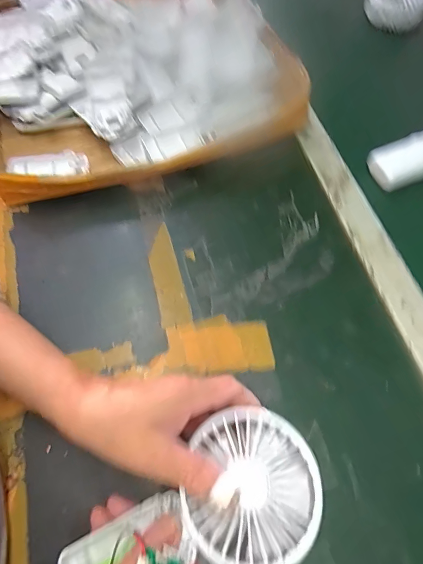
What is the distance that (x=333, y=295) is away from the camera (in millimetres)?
415

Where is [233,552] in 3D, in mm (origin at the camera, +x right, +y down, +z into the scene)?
(12, 157, 240)

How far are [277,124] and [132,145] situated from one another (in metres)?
0.182

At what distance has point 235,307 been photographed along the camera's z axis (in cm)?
40.9

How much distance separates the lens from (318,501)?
0.245 metres

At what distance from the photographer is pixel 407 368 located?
386 millimetres

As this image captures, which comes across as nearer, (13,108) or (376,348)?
(376,348)

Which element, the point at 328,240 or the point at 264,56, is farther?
the point at 264,56

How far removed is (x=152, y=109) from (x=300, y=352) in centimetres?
33.8

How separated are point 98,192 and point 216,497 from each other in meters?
0.352

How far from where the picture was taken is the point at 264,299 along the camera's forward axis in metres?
0.414

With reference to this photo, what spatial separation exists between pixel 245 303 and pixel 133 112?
267 millimetres

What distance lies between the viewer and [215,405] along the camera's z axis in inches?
11.02

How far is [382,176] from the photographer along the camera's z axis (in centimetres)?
47.4

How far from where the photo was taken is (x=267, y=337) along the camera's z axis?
0.393 meters

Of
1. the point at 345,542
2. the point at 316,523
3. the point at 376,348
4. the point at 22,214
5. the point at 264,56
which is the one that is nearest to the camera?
the point at 316,523

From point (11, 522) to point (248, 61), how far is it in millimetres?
556

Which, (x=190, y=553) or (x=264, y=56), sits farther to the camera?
(x=264, y=56)

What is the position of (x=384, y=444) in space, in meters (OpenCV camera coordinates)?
(0.149, 0.140, 0.359)

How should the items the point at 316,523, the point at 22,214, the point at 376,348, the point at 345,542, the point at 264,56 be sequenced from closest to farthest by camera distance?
the point at 316,523, the point at 345,542, the point at 376,348, the point at 22,214, the point at 264,56

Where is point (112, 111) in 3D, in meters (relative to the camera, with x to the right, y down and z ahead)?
(-0.119, -0.203, 0.439)

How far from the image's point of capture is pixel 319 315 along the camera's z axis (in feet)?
1.333

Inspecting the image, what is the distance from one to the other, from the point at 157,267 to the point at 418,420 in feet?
0.930
